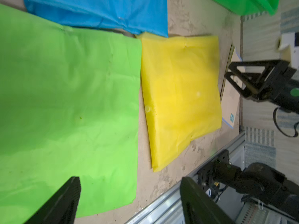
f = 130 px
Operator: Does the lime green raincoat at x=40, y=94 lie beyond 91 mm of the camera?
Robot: yes
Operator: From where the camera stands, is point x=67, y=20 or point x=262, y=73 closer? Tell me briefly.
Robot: Point x=67, y=20.
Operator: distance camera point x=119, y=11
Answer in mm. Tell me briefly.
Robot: Depth: 187 mm.
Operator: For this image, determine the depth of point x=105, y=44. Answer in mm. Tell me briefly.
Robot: The camera is 182 mm from point x=105, y=44.
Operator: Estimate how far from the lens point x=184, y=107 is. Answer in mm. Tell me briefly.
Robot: Point x=184, y=107 sits about 310 mm away.
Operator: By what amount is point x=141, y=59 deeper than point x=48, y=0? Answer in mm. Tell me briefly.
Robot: By about 104 mm.
